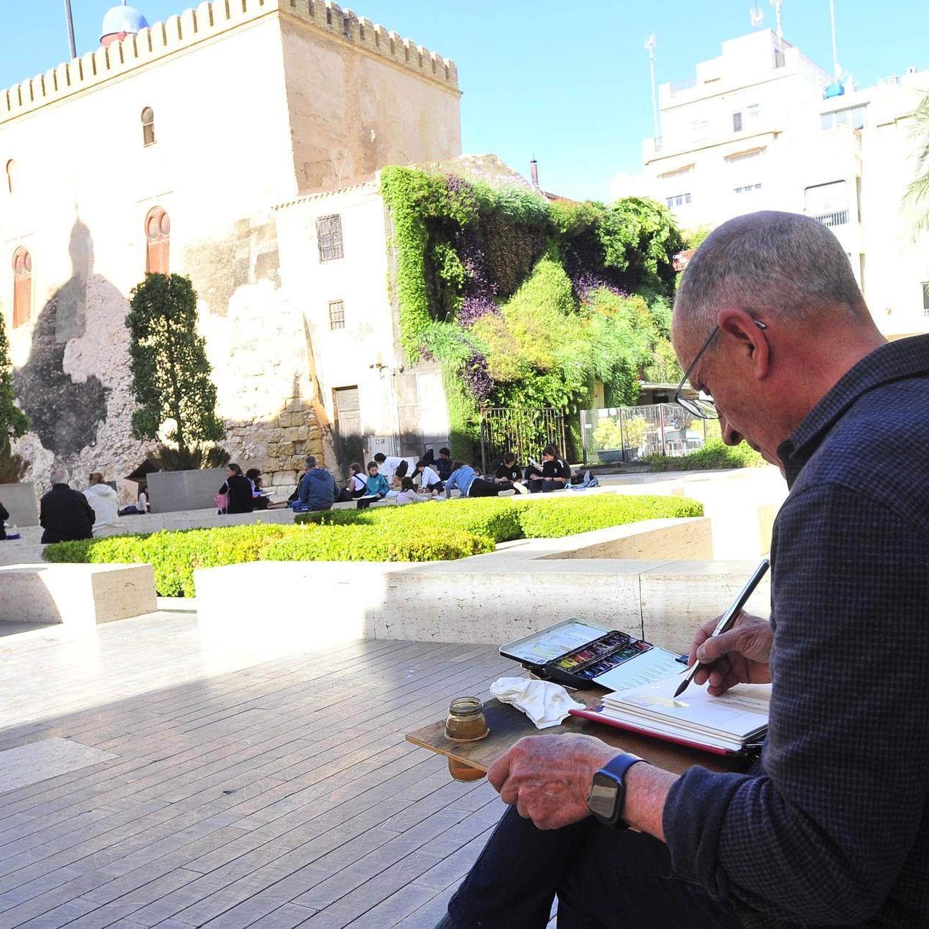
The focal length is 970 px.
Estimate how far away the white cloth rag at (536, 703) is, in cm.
192.8
